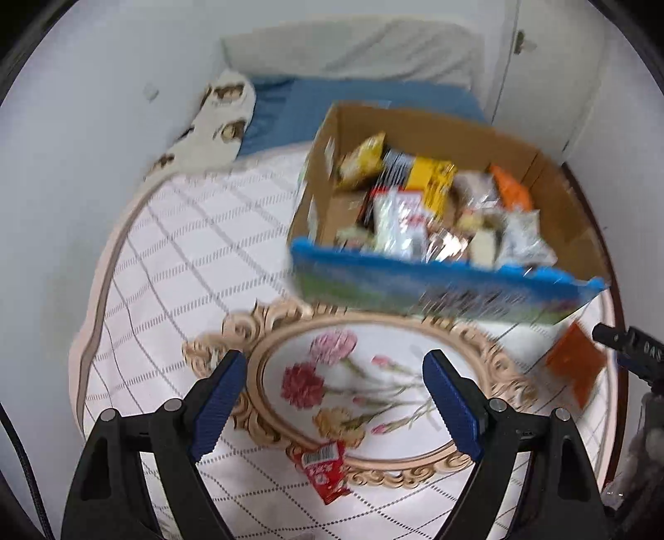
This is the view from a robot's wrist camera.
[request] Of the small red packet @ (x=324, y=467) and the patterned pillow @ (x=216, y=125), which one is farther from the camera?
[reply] The patterned pillow.
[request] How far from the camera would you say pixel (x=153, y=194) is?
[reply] 13.1 inches.
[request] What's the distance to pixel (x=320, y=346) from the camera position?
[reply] 9.6 inches.
